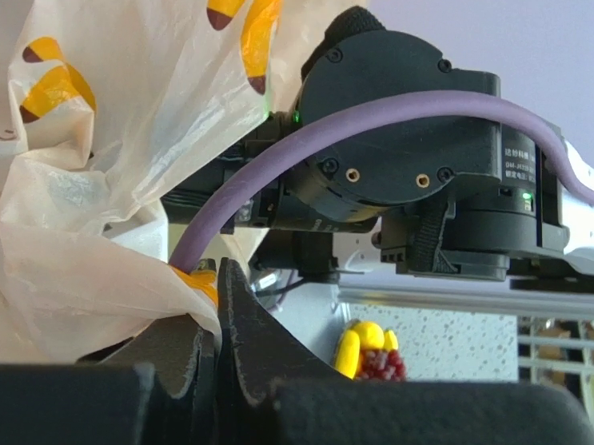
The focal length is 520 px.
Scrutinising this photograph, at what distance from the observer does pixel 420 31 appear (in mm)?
835

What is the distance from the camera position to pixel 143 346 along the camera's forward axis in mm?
86

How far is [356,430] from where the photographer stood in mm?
34

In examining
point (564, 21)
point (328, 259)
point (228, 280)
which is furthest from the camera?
point (564, 21)

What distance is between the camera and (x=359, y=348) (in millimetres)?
1029

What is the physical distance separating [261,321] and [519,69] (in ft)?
2.71

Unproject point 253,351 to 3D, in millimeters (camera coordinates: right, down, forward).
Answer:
(-7, 21, 87)

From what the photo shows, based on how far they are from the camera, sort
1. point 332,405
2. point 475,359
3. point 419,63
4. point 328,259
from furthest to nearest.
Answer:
point 475,359, point 328,259, point 419,63, point 332,405

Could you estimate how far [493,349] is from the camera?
8.441 ft

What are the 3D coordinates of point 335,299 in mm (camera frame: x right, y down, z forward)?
(71, 151, 1059)

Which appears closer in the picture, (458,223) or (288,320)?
(458,223)

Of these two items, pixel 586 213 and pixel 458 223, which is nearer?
pixel 458 223

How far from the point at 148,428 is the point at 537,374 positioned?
17.984 feet

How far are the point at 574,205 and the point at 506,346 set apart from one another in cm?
246.2

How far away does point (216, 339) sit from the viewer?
9.5 cm

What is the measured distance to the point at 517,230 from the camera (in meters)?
0.24

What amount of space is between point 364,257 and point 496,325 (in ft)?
6.96

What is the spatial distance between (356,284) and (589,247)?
0.77 m

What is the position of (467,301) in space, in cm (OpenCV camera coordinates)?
(29.9, 14.1, 99.0)

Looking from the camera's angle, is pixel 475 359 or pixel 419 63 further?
pixel 475 359

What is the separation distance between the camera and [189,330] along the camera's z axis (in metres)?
0.10

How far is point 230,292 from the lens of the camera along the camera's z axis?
0.12 meters

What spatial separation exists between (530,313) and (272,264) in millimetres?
504
